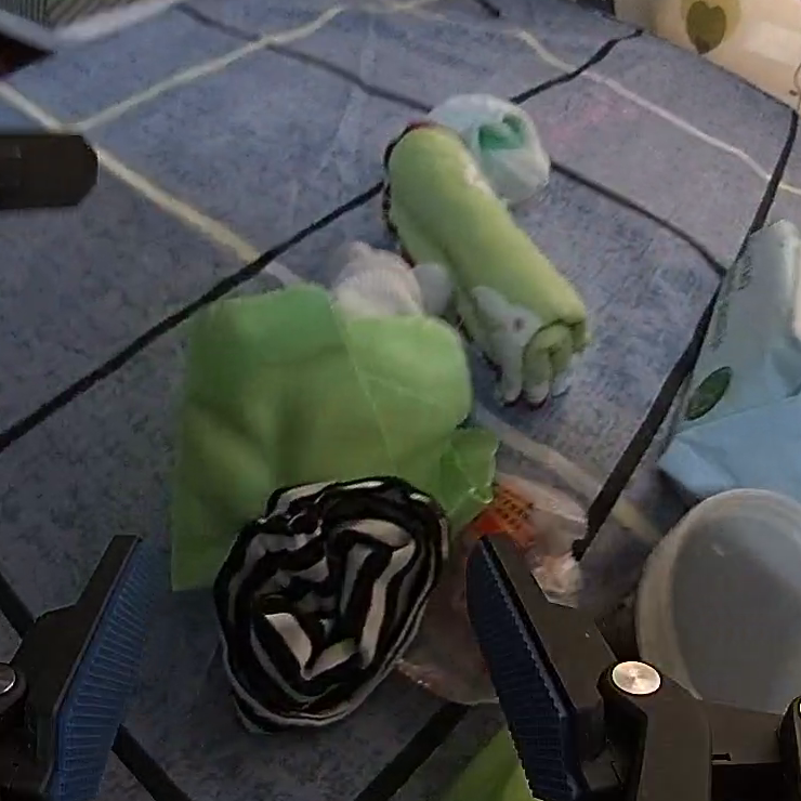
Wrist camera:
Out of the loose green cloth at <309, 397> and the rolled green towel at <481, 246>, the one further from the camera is the rolled green towel.
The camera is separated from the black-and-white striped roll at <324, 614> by 15.5 centimeters.
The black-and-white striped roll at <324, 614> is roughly 5.4 centimeters across.
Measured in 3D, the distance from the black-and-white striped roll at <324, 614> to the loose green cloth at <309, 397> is 5.7 centimeters.
